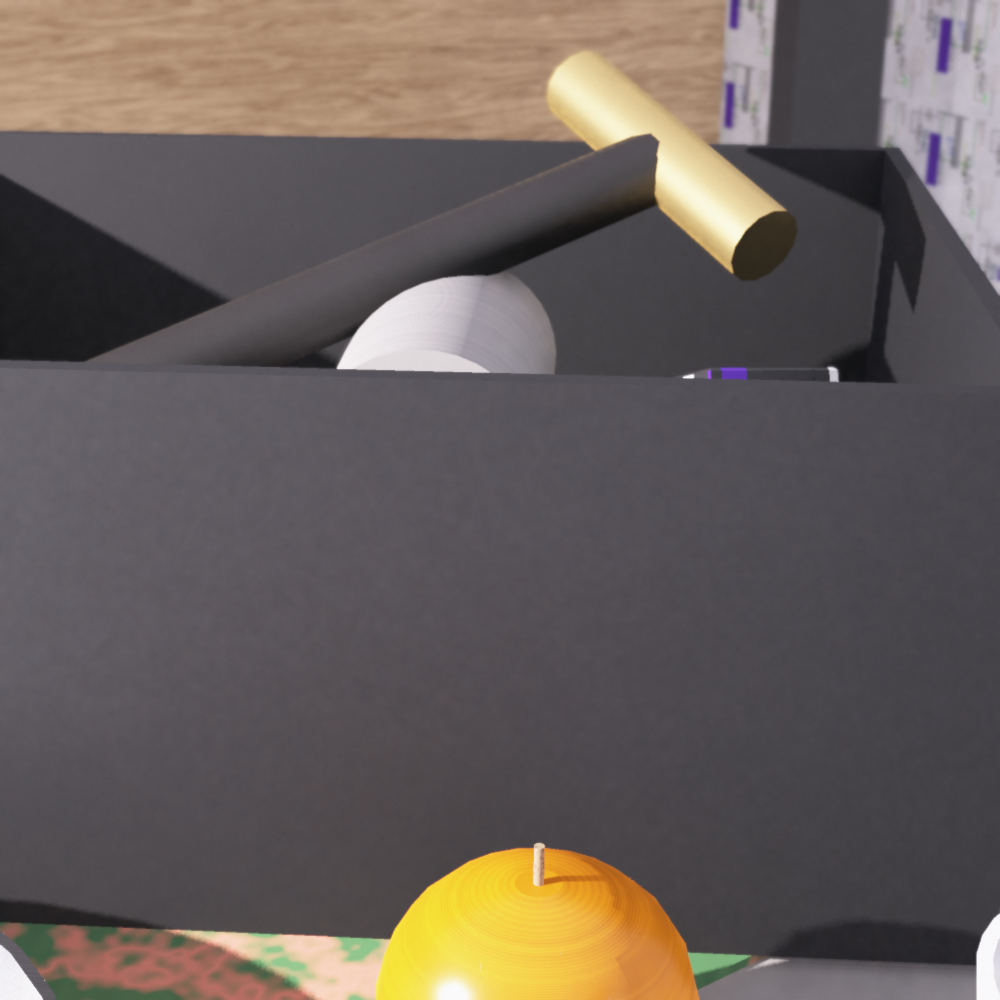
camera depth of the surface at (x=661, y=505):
18.3 inches
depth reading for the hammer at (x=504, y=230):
23.1 inches
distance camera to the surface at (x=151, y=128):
162.7 inches
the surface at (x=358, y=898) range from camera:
20.4 inches
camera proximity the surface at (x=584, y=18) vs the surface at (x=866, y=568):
the surface at (x=866, y=568)
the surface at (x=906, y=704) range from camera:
19.0 inches
